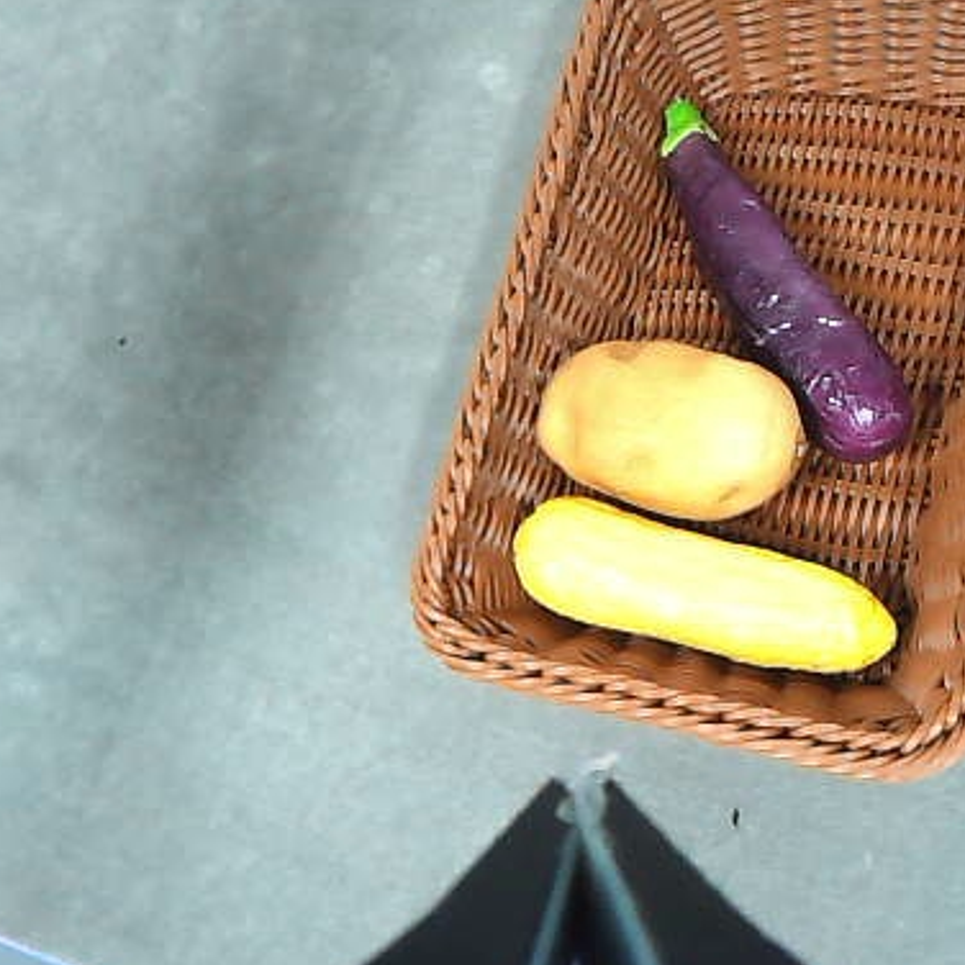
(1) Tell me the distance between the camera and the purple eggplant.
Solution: Approximately 0.396 metres.
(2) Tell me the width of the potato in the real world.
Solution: Approximately 0.055 metres.
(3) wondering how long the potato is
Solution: Approximately 0.091 metres.
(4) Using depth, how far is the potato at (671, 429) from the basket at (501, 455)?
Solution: Approximately 0.063 metres.
